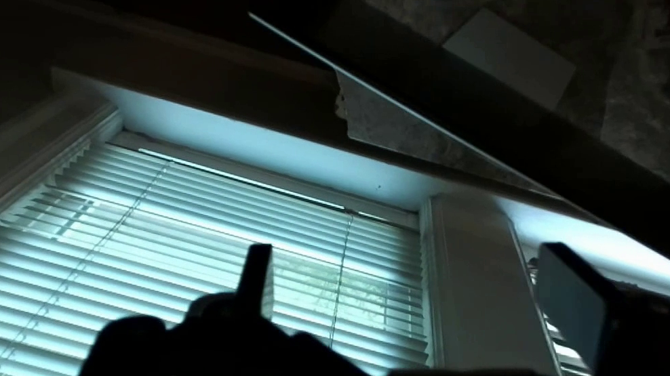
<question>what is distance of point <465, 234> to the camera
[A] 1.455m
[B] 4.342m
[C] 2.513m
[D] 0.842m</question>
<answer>[D]</answer>
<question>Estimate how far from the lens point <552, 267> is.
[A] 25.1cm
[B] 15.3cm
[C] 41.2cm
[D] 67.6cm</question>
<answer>[B]</answer>
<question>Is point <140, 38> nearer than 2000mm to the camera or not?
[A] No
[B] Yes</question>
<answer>[B]</answer>
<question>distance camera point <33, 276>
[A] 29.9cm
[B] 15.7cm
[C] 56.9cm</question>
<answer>[C]</answer>
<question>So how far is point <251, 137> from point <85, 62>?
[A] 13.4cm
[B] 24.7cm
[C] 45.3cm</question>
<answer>[C]</answer>
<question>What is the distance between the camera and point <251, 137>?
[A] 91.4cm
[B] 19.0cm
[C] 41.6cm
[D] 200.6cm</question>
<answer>[A]</answer>
